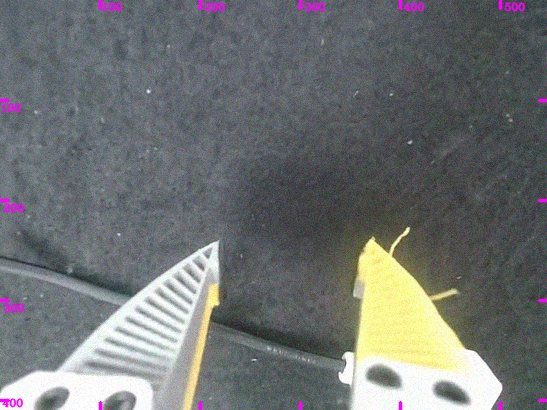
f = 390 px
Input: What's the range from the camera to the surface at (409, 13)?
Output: ~11.5 cm
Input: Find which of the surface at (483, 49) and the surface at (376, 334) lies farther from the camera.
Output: The surface at (483, 49)
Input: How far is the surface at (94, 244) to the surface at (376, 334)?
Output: ~9.6 cm
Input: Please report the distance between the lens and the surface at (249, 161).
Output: ~12.7 cm
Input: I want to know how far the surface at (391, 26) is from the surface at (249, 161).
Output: ~5.8 cm
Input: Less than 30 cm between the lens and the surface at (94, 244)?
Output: Yes
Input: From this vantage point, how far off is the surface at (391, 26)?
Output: ~11.6 cm
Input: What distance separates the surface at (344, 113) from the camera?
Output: ~12.3 cm
